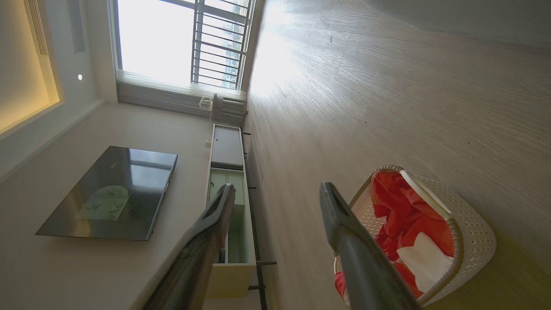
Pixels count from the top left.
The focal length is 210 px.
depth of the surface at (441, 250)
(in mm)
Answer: Maybe 380 mm.
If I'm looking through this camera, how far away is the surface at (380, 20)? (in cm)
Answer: Roughly 71.4 cm.
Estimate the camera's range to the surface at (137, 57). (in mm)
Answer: Estimated at 3481 mm.
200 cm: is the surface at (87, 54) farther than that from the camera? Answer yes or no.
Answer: Yes
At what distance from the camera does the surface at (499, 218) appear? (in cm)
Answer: About 35.8 cm.
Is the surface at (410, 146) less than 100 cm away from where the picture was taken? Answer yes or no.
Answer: Yes
